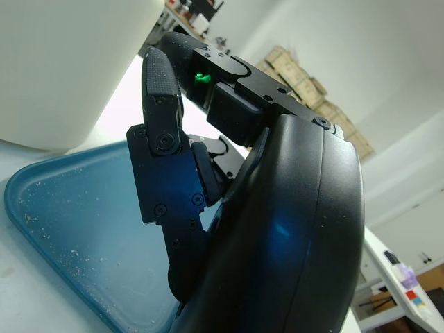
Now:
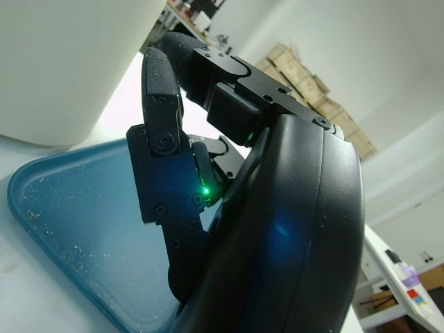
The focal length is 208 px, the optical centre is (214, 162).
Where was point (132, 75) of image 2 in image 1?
[131, 78]
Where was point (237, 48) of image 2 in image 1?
[236, 51]
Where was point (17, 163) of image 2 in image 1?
[14, 167]
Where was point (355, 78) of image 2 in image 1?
[353, 80]
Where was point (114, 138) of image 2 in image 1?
[112, 141]
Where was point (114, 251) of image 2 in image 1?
[112, 255]
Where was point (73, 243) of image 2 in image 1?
[70, 247]
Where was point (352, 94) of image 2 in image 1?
[350, 96]
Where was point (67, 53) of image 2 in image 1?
[64, 57]
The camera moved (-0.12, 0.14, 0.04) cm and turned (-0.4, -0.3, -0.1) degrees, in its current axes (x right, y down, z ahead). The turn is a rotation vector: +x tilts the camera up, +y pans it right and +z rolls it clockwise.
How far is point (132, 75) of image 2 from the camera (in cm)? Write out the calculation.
Match in image 1: (131, 78)
Lens distortion: small
Corrected for the turn = (131, 78) rotated by (0.4, 0.3, 0.1) degrees = (132, 76)
Disparity in y = 76 − 75 = 1 px, too small to triangulate
Depth by eye ≈ 44.6 cm
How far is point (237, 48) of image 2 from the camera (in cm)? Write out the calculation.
Match in image 1: (236, 51)
Lens distortion: small
Corrected for the turn = (236, 51) rotated by (0.4, 0.3, 0.1) degrees = (237, 49)
Disparity in y = 49 − 48 = 1 px, too small to triangulate
Depth by eye ≈ 305.2 cm
